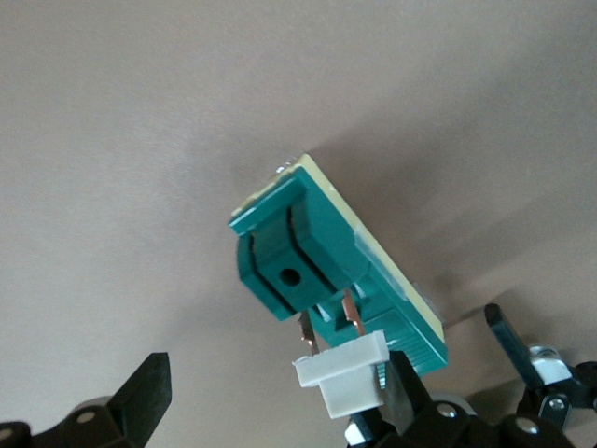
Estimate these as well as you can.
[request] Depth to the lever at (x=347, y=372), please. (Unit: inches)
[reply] about 5.9 inches
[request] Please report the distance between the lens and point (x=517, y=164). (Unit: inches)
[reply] about 6.1 inches
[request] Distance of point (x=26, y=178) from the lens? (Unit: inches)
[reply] about 7.6 inches
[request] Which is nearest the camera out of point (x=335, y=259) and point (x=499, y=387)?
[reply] point (x=335, y=259)
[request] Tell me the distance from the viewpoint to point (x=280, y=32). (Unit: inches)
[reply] about 5.7 inches
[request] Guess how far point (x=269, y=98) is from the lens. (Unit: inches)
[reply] about 6.2 inches
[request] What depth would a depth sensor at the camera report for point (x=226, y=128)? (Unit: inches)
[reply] about 6.5 inches
